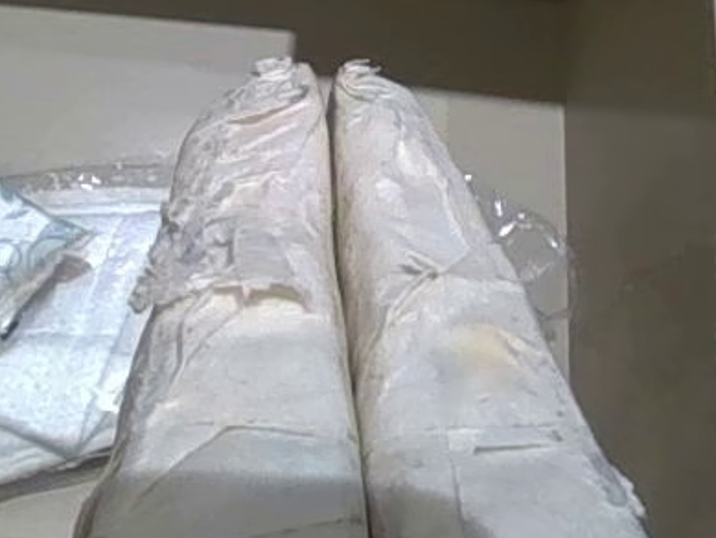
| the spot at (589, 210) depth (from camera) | 51.4 cm. |
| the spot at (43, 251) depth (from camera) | 42.7 cm. |
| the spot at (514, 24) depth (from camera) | 55.7 cm. |
